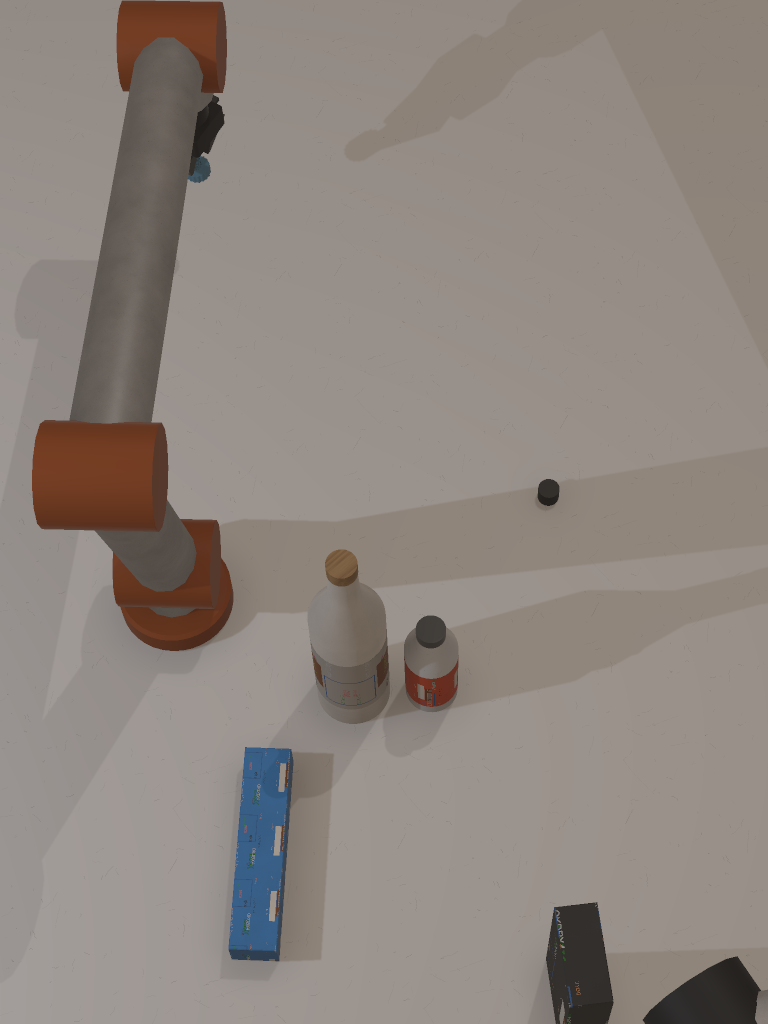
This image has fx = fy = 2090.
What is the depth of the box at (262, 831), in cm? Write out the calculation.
Real span ≈ 21.2 cm
Edges: (253, 959), (268, 748)
Span in pixels = √((268 − 253)² + (959 − 748)²) = 212 px
Distance = focal length × real span ÷ span in pixels = 2090 × 21.2 ÷ 212 = 209.0 cm
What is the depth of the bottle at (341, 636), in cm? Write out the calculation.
Real span ≈ 7.3 cm
Edges: (310, 639), (386, 633)
Span in pixels = √((386 − 310)² + (639 − 633)²) = 76 px
Distance = focal length × real span ÷ span in pixels = 2090 × 7.3 ÷ 76 = 200.8 cm
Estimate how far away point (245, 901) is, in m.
2.045
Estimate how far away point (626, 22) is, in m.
2.586
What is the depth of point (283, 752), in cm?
211.5
